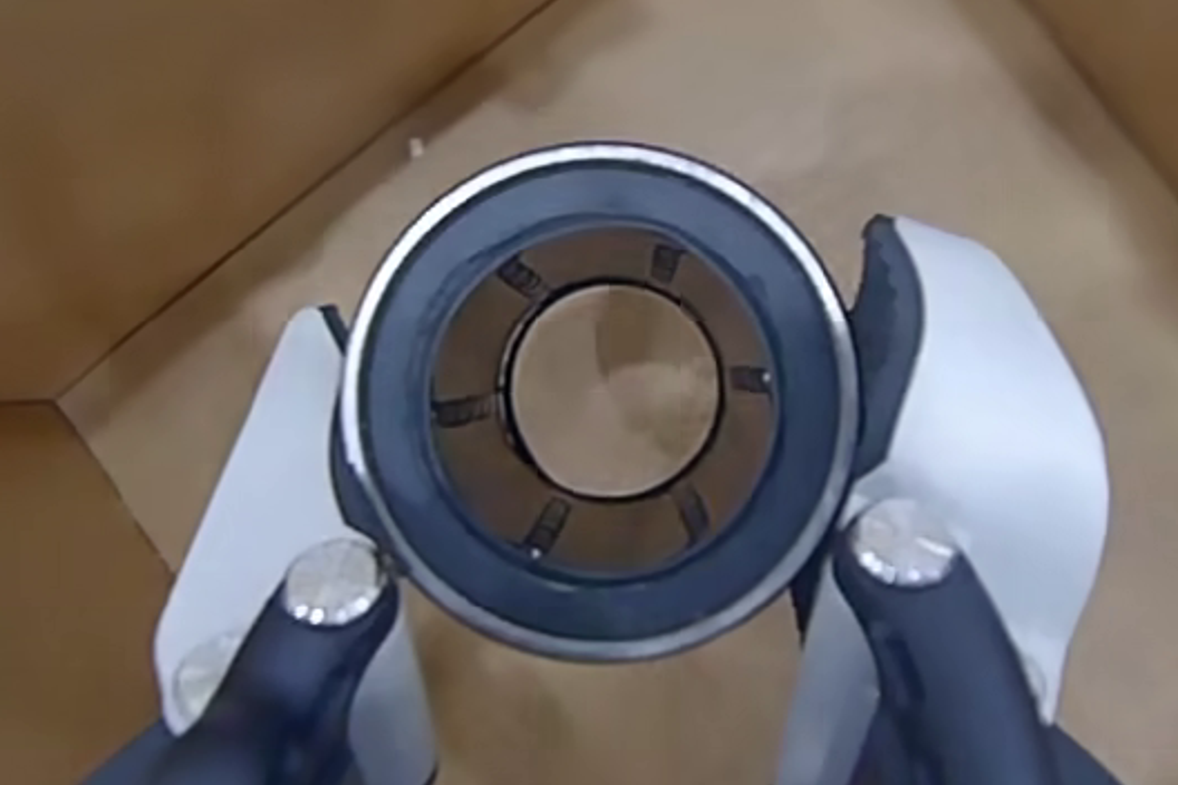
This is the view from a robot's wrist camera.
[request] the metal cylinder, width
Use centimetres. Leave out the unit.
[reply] 4.7
